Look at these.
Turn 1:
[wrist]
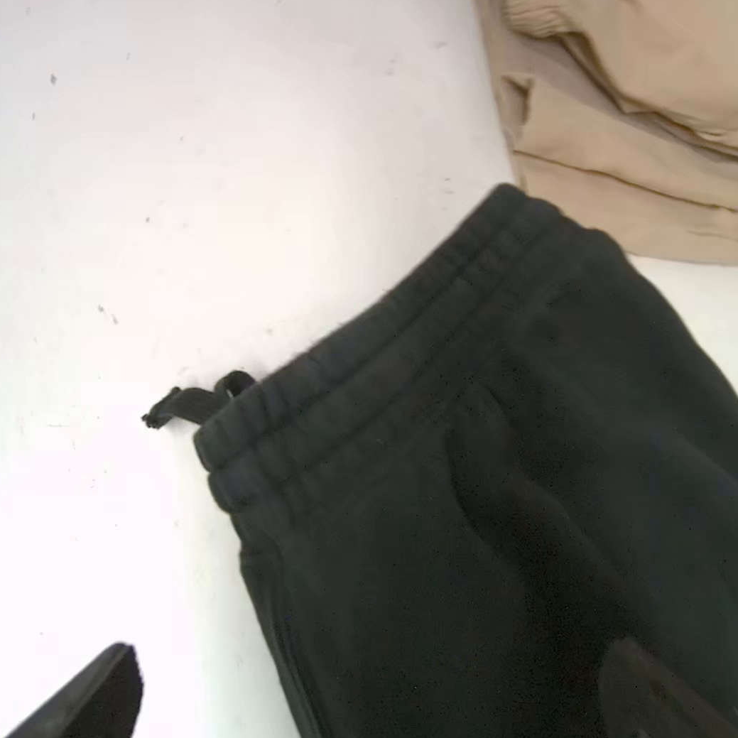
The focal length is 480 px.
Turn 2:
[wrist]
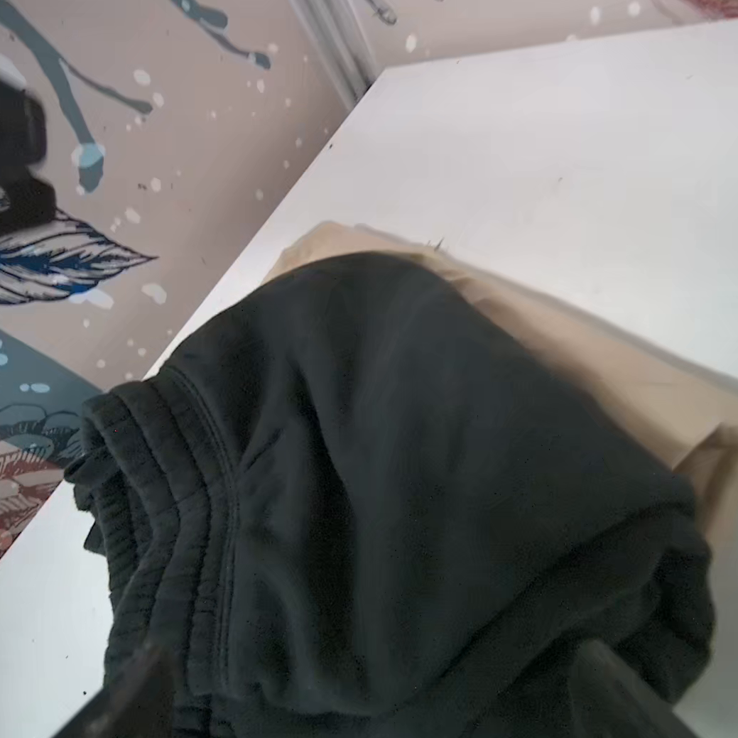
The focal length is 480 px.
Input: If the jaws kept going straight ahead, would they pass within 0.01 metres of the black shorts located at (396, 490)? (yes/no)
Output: no
